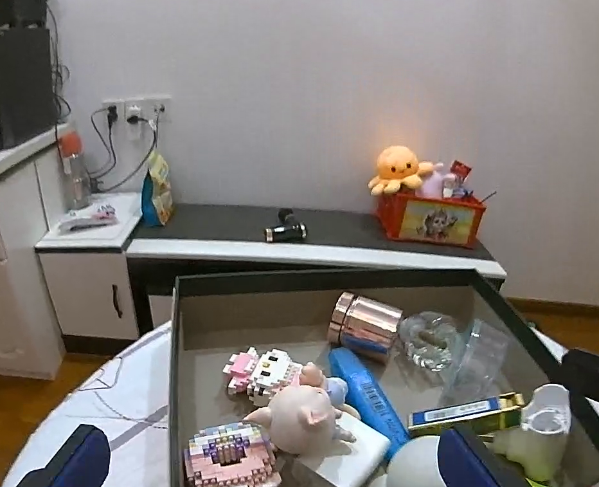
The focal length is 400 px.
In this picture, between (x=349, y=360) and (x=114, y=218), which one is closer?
(x=349, y=360)

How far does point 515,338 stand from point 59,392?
127.0 centimetres

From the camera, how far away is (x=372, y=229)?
132.9cm

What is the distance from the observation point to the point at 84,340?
1179mm

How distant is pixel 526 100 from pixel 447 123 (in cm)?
36.7

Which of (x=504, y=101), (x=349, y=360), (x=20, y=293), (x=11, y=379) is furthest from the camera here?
(x=504, y=101)

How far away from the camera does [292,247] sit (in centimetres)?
115.2

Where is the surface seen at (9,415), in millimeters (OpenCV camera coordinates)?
(-908, 499, 907)

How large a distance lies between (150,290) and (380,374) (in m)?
0.98

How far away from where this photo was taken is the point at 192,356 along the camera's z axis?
0.973 ft

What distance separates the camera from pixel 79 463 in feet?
0.25

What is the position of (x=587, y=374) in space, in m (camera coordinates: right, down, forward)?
(0.122, 0.048, 0.127)

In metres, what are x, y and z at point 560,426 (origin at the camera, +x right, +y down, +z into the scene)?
(0.177, 0.110, 0.200)

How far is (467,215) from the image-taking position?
4.074 ft

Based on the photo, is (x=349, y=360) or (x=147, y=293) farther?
(x=147, y=293)

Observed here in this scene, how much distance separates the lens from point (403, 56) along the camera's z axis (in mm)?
1210

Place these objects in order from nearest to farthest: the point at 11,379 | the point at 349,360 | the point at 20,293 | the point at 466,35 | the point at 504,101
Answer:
1. the point at 349,360
2. the point at 20,293
3. the point at 11,379
4. the point at 466,35
5. the point at 504,101

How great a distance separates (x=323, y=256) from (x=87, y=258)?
684 millimetres

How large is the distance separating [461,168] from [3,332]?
1.65 meters

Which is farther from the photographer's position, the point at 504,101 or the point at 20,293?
the point at 504,101

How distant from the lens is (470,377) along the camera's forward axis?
0.26 metres

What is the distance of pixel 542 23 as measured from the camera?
1.13 metres

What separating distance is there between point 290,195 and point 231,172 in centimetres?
22.6
